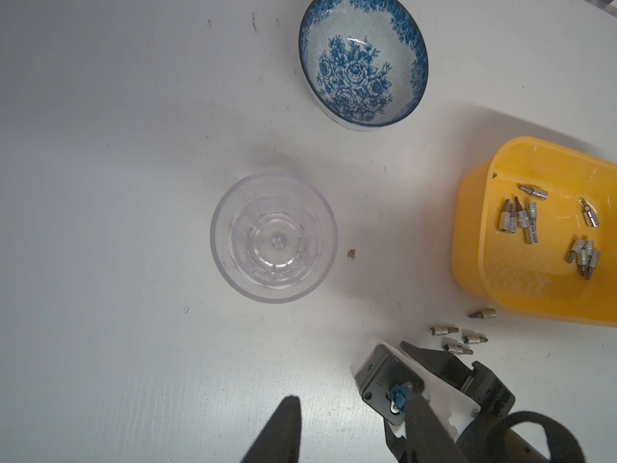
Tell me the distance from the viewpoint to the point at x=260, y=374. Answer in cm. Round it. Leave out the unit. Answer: 27
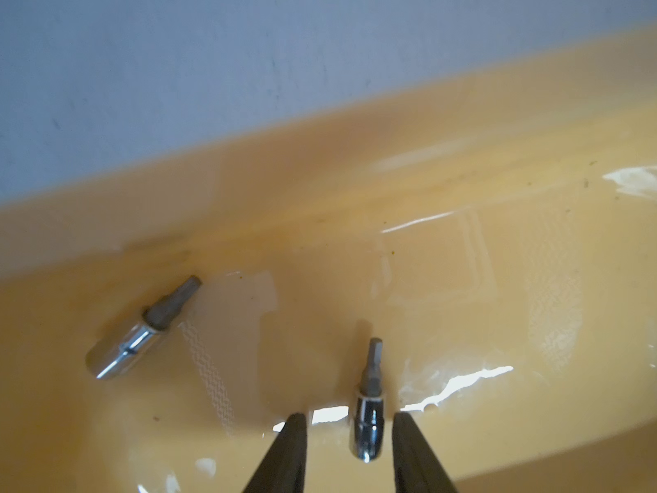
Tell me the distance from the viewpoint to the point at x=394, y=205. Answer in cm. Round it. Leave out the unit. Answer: 9
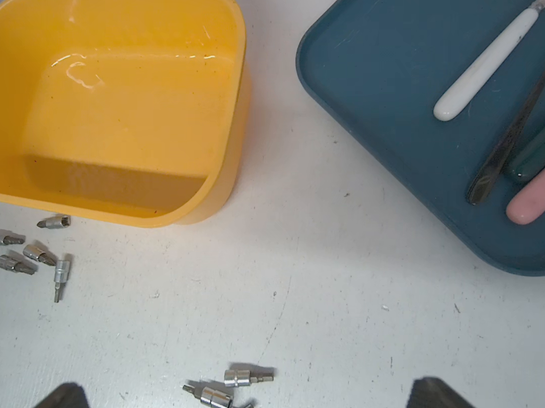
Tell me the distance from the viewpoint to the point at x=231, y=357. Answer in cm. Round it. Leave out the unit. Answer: 24
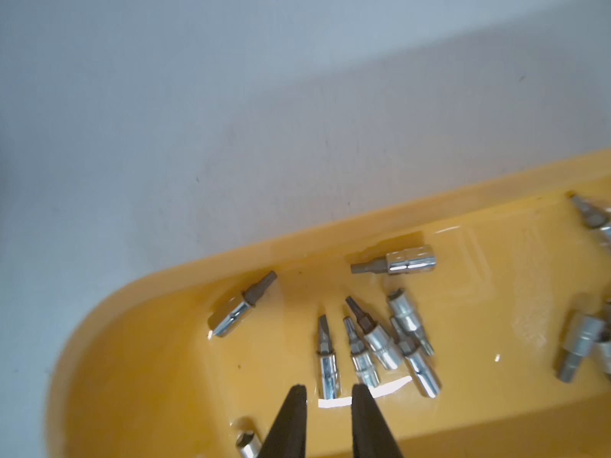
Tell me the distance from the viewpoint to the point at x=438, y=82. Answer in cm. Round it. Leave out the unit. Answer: 12
